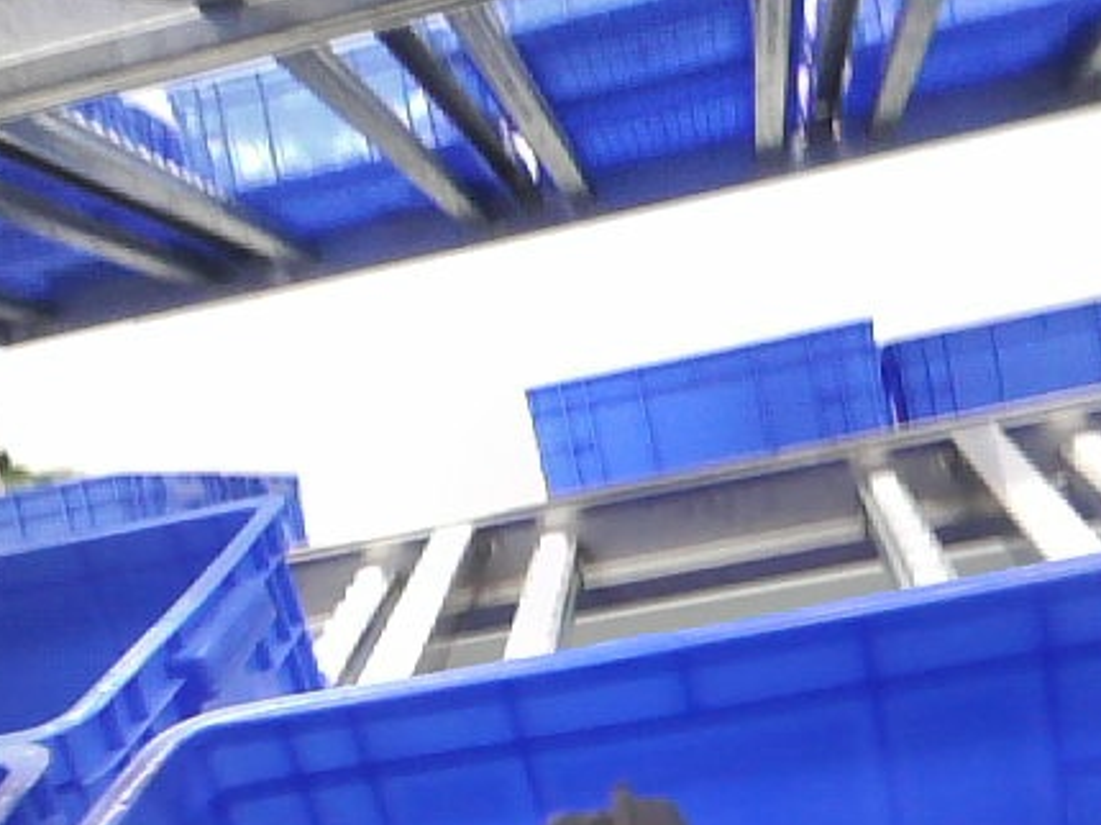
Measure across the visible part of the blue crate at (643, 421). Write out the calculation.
Actual size ≈ 41.8 cm
Edge pixels: (539, 444), (875, 375)
Apparent size = √((875 − 539)² + (444 − 375)²) = 343 px
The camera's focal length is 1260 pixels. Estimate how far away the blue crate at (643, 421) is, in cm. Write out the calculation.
Distance from the camera = focal length × actual size ÷ apparent size = 1260 × 41.8 ÷ 343 = 153.6 cm
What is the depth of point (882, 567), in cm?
112.5
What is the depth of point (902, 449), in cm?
115.0
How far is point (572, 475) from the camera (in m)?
1.574
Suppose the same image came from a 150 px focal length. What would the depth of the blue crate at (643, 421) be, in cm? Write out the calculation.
Distance from the camera = focal length × actual size ÷ apparent size = 150 × 41.8 ÷ 343 = 18.3 cm
